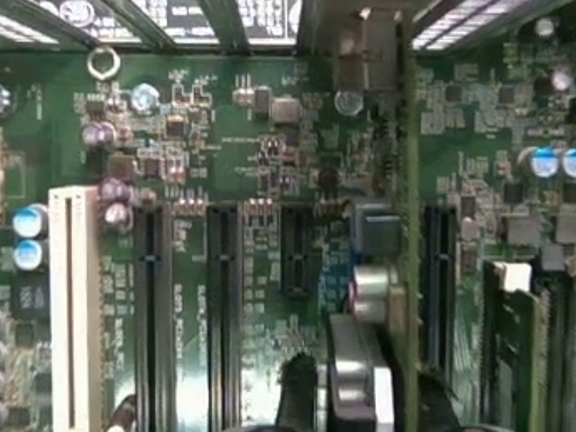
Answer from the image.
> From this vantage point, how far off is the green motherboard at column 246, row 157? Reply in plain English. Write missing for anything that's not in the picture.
The distance from the camera to the green motherboard at column 246, row 157 comes out to 190 millimeters.
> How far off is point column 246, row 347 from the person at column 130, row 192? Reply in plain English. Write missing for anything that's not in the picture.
missing
